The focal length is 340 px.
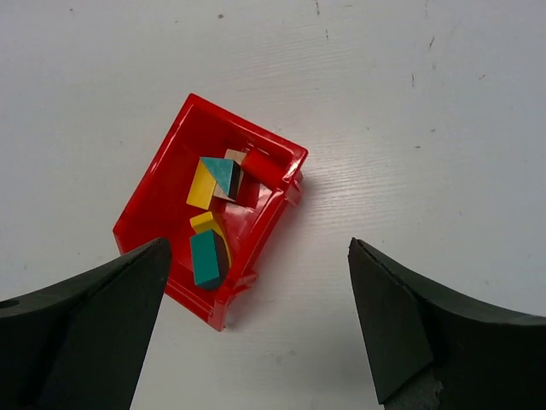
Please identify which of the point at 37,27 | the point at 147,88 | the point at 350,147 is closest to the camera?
the point at 350,147

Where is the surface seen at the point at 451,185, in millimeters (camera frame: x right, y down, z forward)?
(170, -23, 316)

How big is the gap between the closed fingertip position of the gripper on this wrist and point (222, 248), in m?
0.184

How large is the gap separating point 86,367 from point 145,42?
0.414 meters

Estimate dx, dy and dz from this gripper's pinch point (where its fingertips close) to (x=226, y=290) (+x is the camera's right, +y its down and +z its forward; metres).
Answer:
(-0.032, 0.049, 0.121)

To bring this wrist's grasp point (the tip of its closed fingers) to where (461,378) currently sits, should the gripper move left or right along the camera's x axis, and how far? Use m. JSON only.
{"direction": "right", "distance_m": 0.043}

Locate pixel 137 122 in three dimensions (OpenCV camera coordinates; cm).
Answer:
(-15.9, -10.3, 39.0)

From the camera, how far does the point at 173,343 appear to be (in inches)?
13.74

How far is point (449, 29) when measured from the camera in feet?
1.098

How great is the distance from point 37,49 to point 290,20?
1.099ft

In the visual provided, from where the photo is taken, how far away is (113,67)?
0.407m

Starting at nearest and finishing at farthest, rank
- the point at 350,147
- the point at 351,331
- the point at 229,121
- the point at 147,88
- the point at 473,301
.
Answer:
1. the point at 473,301
2. the point at 229,121
3. the point at 351,331
4. the point at 350,147
5. the point at 147,88

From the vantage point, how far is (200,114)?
0.960 ft

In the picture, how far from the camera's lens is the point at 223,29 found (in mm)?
384

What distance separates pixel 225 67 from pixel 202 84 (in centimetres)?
3.2

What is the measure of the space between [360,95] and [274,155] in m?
0.123

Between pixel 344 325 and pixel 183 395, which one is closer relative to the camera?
pixel 344 325

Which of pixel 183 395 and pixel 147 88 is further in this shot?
pixel 147 88

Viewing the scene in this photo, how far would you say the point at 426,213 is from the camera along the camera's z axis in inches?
12.48

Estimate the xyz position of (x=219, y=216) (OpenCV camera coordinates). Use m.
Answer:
(-0.056, 0.007, 0.348)

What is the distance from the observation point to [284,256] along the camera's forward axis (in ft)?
1.109

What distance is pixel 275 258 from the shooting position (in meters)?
0.340

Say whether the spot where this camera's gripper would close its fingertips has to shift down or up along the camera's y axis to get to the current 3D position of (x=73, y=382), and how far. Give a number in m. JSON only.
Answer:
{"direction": "down", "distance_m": 0.025}

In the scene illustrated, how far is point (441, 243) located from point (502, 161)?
96 mm

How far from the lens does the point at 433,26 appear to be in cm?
33.8

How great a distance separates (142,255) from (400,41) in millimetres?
343

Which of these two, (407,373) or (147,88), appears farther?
(147,88)
